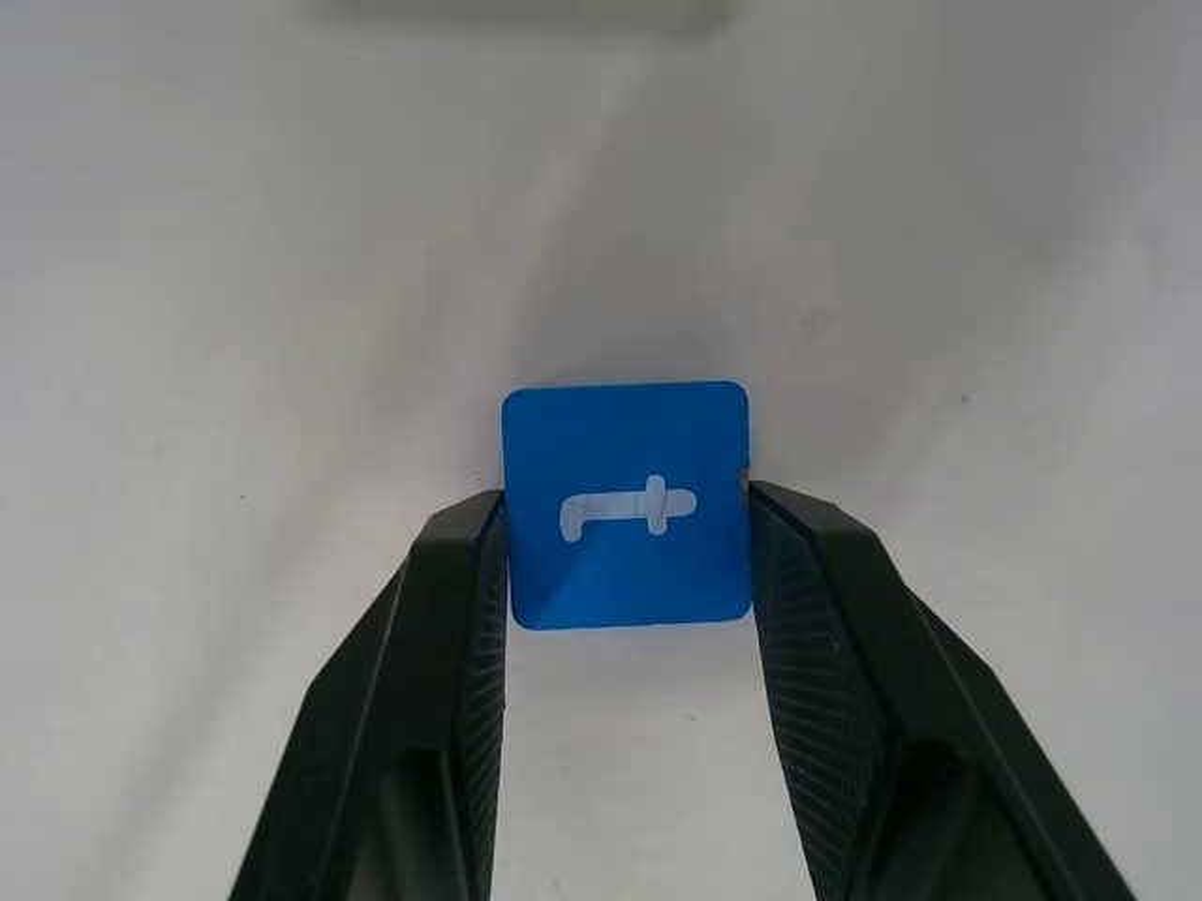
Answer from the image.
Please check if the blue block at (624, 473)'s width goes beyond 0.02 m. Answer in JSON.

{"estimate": true}

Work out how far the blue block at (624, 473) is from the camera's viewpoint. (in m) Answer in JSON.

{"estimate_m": 0.096}

